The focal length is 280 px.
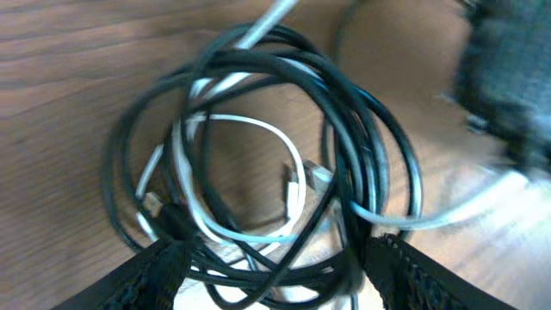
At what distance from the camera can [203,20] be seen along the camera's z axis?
204 millimetres

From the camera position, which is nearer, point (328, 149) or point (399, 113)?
point (328, 149)

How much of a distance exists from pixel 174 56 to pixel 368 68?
0.515 feet

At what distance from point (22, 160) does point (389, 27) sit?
0.293 m

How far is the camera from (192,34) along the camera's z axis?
200 millimetres

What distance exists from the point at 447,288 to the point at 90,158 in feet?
0.610

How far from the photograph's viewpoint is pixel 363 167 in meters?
0.103

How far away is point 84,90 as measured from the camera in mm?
173

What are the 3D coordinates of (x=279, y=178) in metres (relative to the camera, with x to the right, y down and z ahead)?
(0.001, 0.017, 0.200)

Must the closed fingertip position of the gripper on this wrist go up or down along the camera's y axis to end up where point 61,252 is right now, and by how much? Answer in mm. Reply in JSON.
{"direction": "down", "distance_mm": 21}

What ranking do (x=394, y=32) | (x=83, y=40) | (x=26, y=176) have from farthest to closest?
1. (x=394, y=32)
2. (x=83, y=40)
3. (x=26, y=176)

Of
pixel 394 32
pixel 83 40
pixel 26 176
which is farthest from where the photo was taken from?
pixel 394 32

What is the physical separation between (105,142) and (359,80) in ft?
0.639

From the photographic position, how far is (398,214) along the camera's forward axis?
0.727 feet

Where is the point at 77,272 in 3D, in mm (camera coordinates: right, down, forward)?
(-113, 66, 156)

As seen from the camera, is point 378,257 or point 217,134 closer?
point 378,257

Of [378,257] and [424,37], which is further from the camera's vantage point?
[424,37]

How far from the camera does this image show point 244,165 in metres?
0.194

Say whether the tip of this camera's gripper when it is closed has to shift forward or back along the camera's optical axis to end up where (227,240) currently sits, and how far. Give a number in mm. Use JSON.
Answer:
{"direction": "forward", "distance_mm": 79}

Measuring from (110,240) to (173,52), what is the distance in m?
0.128

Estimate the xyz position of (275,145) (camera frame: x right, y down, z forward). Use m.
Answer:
(-0.001, -0.007, 0.204)

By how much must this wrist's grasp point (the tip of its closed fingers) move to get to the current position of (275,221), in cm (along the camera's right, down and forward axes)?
(-0.1, 1.2, 9.8)

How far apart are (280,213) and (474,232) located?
0.591 ft

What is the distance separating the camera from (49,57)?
170 millimetres

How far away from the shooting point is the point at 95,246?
16.0cm

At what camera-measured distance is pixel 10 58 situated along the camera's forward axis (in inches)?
6.47

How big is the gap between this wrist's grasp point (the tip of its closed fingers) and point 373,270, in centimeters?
3.6
